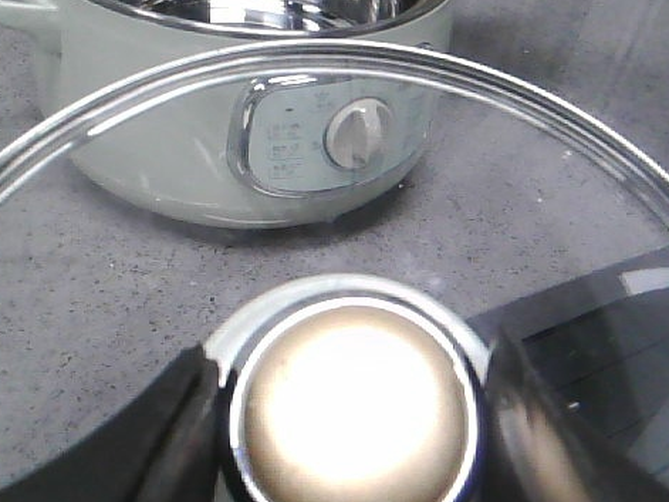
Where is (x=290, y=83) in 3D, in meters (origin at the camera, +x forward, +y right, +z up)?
(0.324, -0.020, 0.078)

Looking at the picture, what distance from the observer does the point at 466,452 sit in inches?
4.29

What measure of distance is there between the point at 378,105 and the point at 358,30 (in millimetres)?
38

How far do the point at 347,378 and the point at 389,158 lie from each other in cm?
27.2

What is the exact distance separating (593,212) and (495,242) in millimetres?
82

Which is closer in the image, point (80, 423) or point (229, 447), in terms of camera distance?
point (229, 447)

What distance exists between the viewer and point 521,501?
0.10 m

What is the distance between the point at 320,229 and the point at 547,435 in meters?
0.33

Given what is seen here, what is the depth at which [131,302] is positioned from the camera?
369mm

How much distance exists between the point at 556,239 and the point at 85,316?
0.28 m

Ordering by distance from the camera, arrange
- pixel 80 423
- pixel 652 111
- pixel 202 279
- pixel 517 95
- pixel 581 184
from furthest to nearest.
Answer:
pixel 652 111
pixel 581 184
pixel 202 279
pixel 80 423
pixel 517 95

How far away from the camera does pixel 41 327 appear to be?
0.35m

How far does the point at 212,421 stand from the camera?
0.11 meters

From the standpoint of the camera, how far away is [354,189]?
0.38 metres

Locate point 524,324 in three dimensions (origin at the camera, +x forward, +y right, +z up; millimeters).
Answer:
(389, 107, -42)

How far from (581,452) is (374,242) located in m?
0.33

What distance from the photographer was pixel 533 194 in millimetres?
469

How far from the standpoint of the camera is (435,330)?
0.12 m

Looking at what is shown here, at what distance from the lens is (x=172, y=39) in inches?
12.42

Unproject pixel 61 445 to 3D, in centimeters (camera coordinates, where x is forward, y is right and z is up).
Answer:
(30.9, -11.7, -8.4)

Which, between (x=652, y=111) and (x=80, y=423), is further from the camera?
(x=652, y=111)

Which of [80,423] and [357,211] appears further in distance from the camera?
[357,211]

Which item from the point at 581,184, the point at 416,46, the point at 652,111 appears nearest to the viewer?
the point at 416,46
